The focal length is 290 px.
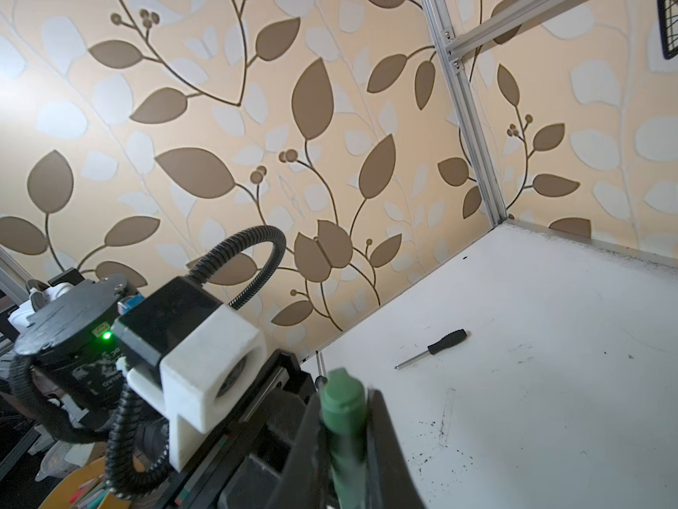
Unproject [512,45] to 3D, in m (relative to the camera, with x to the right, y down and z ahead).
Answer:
(0.324, -0.365, 0.516)

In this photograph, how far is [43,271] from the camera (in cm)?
60.2

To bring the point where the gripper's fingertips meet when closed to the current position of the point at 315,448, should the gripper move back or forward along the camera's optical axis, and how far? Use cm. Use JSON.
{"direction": "back", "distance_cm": 2.2}

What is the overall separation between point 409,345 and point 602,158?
18.26 inches

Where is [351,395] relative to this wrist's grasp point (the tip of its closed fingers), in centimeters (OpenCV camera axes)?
(0.3, -1.3, -1.9)

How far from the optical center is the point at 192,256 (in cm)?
65.9

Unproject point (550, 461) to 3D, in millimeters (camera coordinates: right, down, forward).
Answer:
(246, 226, 333)

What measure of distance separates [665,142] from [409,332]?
48.7cm

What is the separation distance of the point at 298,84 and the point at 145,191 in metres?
0.387

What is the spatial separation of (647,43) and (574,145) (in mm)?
176

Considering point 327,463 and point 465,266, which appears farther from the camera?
point 465,266

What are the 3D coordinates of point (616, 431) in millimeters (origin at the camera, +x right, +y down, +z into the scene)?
(317, 189, 324)

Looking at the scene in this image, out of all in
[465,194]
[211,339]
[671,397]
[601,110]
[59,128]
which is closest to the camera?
[211,339]

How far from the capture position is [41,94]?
1.704 ft

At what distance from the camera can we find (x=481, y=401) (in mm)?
426

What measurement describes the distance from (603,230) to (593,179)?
4.14 inches

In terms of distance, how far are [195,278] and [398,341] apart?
1.762 feet

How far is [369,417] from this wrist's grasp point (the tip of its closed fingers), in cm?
2.1

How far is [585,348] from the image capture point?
40.7 centimetres

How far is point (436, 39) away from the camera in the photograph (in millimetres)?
641

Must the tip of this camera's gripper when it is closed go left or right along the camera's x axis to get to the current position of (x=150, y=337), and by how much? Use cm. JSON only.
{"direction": "left", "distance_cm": 6.7}

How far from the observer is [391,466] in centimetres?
6.3

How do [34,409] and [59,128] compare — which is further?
[59,128]

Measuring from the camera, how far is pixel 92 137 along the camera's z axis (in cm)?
55.5

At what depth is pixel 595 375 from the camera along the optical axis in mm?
377

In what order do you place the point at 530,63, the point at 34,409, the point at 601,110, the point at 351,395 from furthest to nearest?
the point at 530,63
the point at 601,110
the point at 34,409
the point at 351,395

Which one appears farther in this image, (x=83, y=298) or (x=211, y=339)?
(x=83, y=298)
